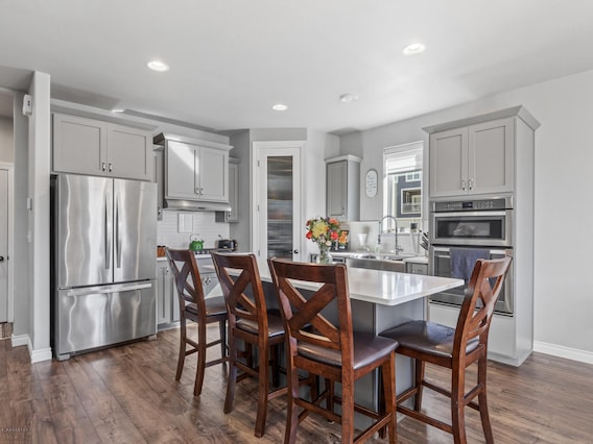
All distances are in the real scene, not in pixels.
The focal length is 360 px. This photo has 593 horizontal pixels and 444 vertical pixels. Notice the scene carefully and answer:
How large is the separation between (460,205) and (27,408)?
382 cm

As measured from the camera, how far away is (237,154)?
550cm

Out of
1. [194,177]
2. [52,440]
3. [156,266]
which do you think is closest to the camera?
[52,440]

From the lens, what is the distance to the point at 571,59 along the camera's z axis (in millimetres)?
3053

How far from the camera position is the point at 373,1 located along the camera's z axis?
2.28m

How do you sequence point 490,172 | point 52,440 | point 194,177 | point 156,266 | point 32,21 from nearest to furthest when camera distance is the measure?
point 52,440 < point 32,21 < point 490,172 < point 156,266 < point 194,177

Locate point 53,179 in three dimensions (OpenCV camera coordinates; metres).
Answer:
(-2.44, -0.43, 3.69)

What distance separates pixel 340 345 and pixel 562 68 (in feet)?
10.8

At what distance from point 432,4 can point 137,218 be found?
327cm

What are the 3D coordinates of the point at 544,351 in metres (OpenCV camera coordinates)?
(2.38, 1.25, 3.47)

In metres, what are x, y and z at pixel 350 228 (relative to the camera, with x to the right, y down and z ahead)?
(0.81, 0.10, 5.44)

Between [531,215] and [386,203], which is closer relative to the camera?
[531,215]

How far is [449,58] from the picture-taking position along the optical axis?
3022 millimetres

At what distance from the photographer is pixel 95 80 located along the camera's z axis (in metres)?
3.53

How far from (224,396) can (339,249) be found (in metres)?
2.93

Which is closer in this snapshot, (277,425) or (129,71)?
(277,425)

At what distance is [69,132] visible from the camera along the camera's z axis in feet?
12.0

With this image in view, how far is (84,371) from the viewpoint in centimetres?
310

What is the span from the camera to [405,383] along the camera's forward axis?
2238 millimetres

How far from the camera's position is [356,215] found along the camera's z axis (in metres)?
5.29

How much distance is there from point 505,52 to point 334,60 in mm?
1379

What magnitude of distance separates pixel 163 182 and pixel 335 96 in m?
2.37

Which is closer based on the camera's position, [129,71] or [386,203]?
[129,71]
